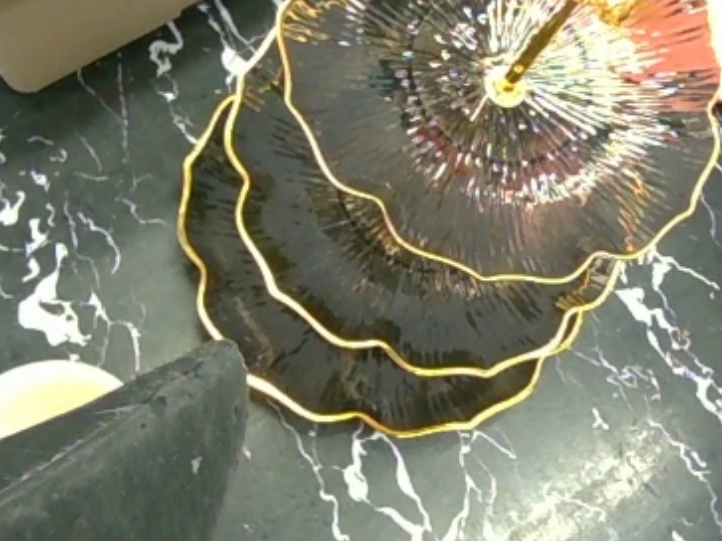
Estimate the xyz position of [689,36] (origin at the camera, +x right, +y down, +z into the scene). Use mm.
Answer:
(127, -91, 315)

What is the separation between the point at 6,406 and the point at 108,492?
0.318 metres

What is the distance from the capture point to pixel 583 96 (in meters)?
0.307

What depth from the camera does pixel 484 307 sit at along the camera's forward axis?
38.4 cm

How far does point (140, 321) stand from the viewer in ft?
1.693

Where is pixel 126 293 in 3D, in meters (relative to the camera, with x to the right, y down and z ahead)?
(-0.129, 0.012, 0.518)

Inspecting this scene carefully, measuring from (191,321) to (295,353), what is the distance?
0.228 feet

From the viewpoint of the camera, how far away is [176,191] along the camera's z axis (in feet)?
1.777

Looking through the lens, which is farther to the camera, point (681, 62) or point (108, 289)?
point (108, 289)

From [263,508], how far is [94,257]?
6.74 inches

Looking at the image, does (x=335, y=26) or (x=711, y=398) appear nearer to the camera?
(x=335, y=26)

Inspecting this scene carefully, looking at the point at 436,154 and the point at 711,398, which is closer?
the point at 436,154

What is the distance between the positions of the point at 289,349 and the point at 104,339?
0.104 m

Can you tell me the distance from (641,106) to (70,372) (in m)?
0.270

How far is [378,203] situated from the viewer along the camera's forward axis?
0.282m

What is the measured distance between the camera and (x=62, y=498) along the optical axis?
9.6cm

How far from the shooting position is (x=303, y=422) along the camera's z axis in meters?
0.516

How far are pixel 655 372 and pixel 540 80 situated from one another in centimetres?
31.6

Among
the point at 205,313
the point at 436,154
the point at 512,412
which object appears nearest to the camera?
the point at 436,154

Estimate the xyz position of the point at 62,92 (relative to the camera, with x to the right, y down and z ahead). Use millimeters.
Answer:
(-172, -105, 541)

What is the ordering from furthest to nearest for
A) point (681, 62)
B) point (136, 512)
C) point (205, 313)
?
point (205, 313) > point (681, 62) > point (136, 512)

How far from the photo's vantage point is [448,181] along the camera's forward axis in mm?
291

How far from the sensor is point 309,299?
0.387 m
